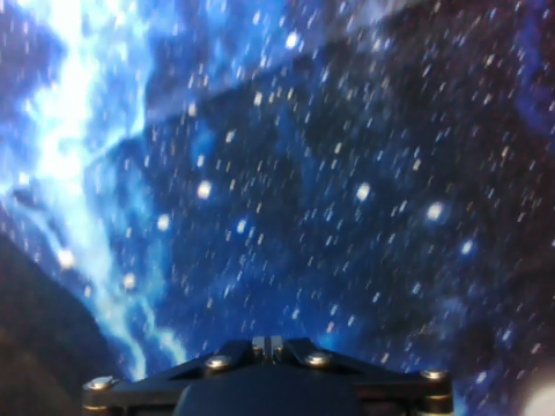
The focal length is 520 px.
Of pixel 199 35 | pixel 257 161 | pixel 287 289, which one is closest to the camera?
pixel 199 35

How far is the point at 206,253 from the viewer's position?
0.379 metres

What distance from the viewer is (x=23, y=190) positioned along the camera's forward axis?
1.189 ft

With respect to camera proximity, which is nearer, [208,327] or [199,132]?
[199,132]

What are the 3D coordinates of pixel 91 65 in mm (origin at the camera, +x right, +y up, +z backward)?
(-120, 92, -337)

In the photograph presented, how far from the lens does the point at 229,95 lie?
1.128 feet

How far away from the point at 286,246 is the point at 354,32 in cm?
15.3

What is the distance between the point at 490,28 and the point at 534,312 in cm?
21.2

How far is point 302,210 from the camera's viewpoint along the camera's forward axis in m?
0.370

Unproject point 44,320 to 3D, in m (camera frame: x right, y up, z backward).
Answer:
(-0.174, -0.084, -0.393)

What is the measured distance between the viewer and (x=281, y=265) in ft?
1.255

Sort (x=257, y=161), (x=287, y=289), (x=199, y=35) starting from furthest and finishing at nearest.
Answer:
(x=287, y=289) > (x=257, y=161) > (x=199, y=35)

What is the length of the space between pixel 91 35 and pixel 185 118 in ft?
0.252

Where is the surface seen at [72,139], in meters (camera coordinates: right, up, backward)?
(-0.138, 0.046, -0.352)

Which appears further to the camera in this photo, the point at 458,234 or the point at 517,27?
the point at 458,234

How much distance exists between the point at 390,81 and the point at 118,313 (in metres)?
0.257

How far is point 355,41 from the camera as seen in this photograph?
334 millimetres

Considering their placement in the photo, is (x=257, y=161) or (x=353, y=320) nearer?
(x=257, y=161)

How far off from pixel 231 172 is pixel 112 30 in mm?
118

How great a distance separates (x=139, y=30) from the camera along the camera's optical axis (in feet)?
1.085

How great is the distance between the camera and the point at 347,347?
40.2 centimetres

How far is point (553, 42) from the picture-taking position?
336 millimetres

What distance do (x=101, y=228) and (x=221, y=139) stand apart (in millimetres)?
108
